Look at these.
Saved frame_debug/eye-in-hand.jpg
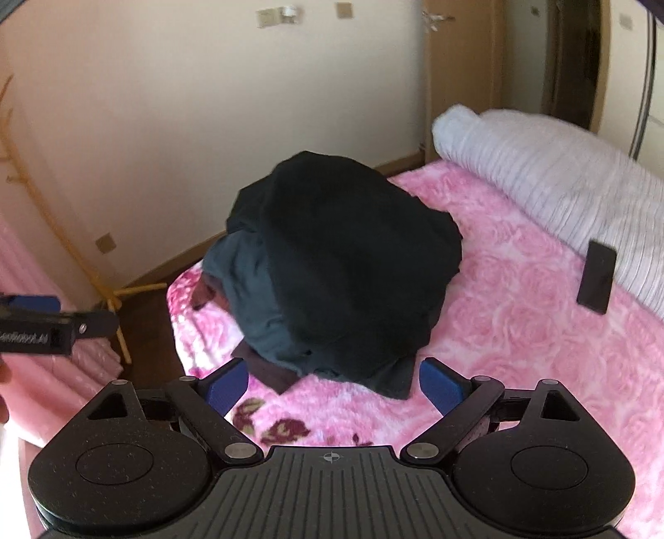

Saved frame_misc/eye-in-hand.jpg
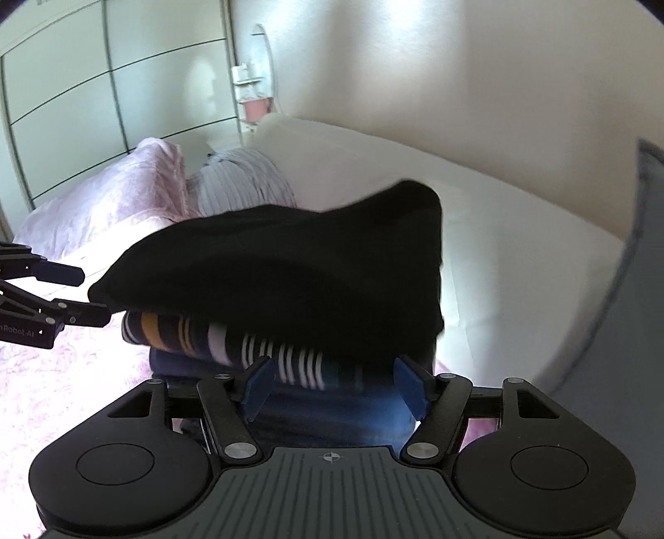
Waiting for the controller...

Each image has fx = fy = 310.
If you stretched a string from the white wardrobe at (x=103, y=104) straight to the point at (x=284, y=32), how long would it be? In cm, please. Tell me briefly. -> About 126.0cm apart.
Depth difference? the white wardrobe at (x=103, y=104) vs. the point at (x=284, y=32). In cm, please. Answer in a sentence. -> It's 29.4cm farther away.
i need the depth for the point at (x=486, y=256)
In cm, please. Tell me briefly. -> Estimated at 39.8cm.
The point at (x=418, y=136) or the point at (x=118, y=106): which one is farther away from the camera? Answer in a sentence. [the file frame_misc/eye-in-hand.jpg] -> The point at (x=118, y=106), it's more distant.
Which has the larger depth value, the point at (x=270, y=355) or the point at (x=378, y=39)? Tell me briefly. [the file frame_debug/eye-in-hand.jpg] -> Farther: the point at (x=378, y=39)
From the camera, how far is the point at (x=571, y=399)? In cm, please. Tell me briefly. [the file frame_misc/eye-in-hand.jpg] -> 26.1cm from the camera.
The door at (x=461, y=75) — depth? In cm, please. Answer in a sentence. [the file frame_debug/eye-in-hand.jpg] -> The depth is 151.5cm.
